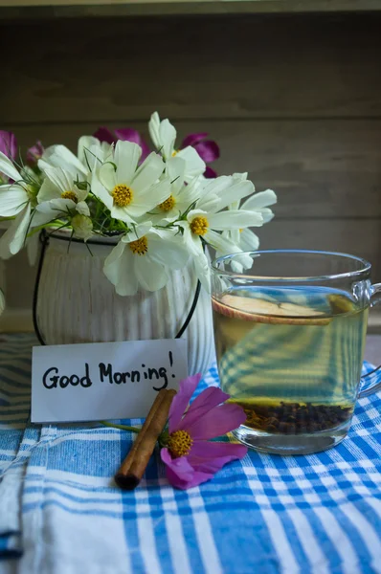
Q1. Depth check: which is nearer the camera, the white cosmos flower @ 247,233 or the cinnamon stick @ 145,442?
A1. the cinnamon stick

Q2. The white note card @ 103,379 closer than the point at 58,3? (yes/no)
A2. yes

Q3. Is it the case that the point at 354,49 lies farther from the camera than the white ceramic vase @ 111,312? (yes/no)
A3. yes

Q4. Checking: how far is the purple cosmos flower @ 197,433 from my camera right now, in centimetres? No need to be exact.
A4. approx. 46 centimetres

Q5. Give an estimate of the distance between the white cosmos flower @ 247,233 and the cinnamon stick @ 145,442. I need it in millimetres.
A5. approx. 163 millimetres

